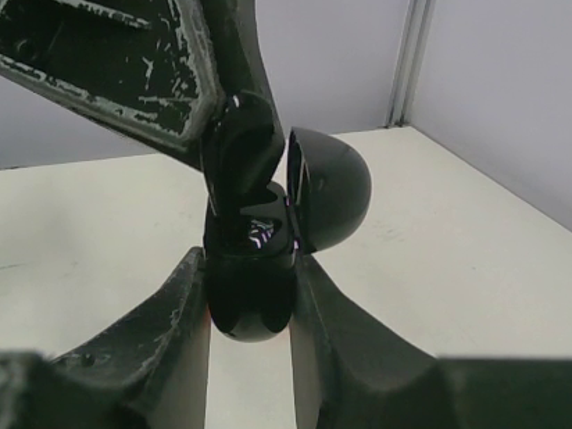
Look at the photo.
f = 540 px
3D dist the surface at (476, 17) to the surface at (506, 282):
42.1 cm
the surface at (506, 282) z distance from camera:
58.2 cm
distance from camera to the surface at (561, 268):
61.5 cm
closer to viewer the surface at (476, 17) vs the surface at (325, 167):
The surface at (325, 167)
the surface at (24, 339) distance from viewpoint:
44.2 cm
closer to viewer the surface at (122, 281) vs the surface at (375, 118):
The surface at (122, 281)
